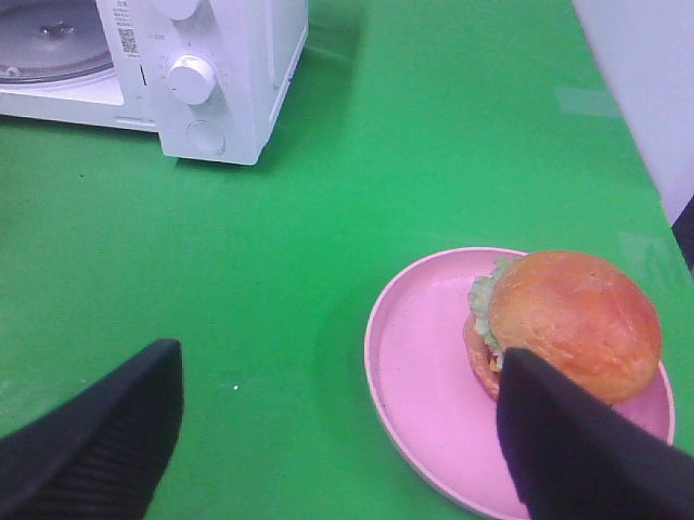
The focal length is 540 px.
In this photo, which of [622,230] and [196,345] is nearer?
[196,345]

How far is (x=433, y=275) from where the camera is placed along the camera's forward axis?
43.7 cm

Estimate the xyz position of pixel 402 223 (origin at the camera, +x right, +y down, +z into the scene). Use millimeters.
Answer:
(50, -15, 487)

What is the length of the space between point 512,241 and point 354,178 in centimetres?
15.9

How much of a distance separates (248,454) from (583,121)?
1.612ft

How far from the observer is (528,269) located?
13.60 inches

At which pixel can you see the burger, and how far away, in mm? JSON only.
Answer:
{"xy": [569, 326], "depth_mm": 312}

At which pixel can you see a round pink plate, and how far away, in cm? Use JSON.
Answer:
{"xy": [418, 369], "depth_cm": 38.5}

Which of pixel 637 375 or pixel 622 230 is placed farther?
pixel 622 230

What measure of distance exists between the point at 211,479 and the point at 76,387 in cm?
11.7

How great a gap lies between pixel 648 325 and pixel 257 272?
279mm

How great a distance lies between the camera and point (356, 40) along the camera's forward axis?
712 millimetres

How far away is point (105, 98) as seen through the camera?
517 millimetres

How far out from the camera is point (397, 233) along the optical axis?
18.82 inches

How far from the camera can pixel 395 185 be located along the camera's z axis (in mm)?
521

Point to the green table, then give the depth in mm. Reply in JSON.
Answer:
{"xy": [358, 184], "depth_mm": 521}

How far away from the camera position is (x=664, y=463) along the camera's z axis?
8.1 cm

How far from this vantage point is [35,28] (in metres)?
0.58

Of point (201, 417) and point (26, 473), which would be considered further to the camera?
point (201, 417)

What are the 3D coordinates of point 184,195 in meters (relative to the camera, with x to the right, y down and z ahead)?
(-0.150, -0.041, 0.502)
